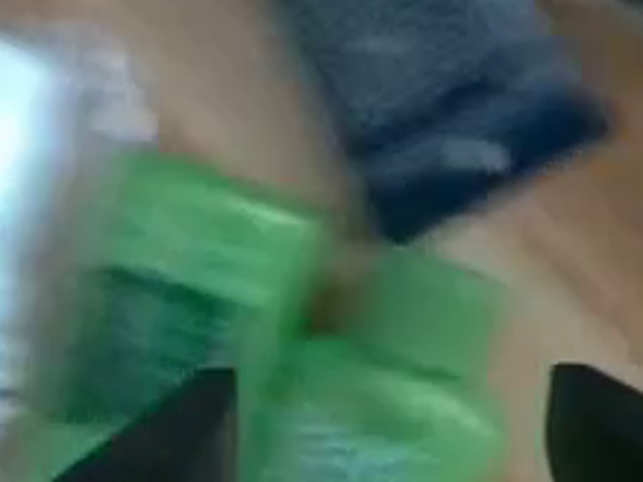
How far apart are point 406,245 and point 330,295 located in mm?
17

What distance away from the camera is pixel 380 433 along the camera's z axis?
0.153 metres

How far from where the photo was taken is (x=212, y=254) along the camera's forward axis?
6.21 inches

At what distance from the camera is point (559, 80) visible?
0.163 m

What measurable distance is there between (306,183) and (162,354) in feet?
0.137

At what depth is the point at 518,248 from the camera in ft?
0.558

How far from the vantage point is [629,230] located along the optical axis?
167 mm

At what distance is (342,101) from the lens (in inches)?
6.42

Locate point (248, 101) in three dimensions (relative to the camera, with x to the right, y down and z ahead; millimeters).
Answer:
(-14, -26, 178)

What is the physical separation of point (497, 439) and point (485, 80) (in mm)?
64

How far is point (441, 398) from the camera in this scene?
0.505ft

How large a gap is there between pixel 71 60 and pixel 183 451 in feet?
0.390

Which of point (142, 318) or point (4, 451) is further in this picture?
point (4, 451)

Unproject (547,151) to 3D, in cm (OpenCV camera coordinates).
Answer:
(3.9, -1.6, 16.6)

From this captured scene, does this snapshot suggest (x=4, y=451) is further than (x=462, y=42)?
Yes

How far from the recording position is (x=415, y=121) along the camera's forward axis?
16.4 centimetres

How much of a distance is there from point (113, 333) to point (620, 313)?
8.8cm

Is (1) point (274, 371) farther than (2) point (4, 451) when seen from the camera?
No

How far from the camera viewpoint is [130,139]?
179 millimetres

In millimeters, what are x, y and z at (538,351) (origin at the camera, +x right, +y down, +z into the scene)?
(39, 20, 170)

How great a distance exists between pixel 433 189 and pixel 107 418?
0.225 feet
